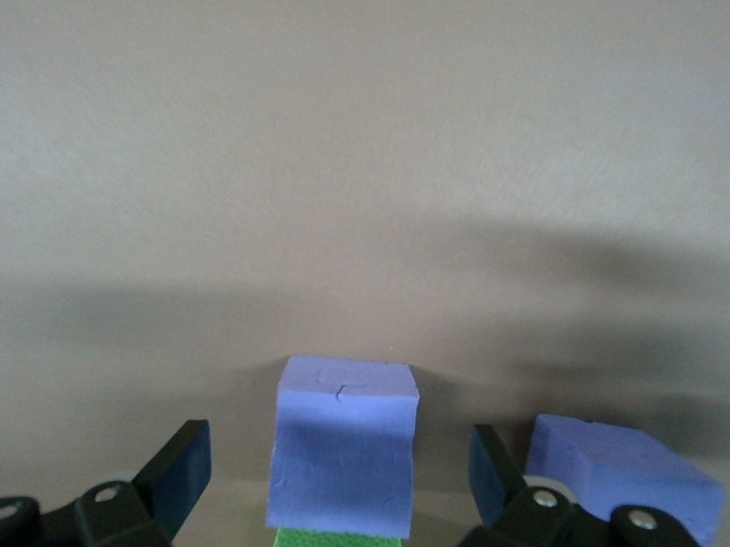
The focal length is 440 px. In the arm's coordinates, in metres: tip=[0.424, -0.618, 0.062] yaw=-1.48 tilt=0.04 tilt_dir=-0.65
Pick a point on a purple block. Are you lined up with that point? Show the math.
Purple block: pixel (346, 413)
Going straight down, the gripper lands at: (341, 436)
Offset right in the image ≈ 0.002 m
Offset up in the image ≈ 0.009 m
Image right, in the arm's axes = (cos(yaw), sin(yaw)) = (cos(-1.48), sin(-1.48)) = (0.091, -0.996)
Image up, in the arm's axes = (-sin(yaw), cos(yaw)) = (0.996, 0.091)
Move = offset right * image right + offset up * image up = 0.002 * (0.091, -0.996) + 0.009 * (0.996, 0.091) = (0.009, -0.001) m
Target = tip + move = (0.424, -0.618) + (0.009, -0.001) = (0.433, -0.619) m
Length of the move = sqrt(0.009^2 + (-0.001)^2) = 0.009 m
Lined up (within 0.02 m)? 0.009 < 0.02, so yes
